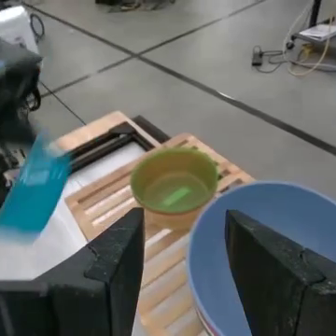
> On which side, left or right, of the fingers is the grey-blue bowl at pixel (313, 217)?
right
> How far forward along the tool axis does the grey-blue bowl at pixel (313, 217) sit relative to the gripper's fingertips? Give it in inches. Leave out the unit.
5.9
